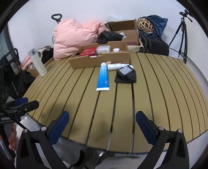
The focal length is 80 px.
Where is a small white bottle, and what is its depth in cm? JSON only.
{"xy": [115, 66], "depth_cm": 32.5}
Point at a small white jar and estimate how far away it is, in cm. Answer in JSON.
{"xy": [116, 49], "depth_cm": 45.1}
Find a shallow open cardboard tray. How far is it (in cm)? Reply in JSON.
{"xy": [100, 60], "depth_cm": 34.9}
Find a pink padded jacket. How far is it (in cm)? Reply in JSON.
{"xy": [74, 37], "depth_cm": 45.2}
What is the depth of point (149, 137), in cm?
6.3
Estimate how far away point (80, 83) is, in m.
0.322
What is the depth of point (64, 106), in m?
0.257
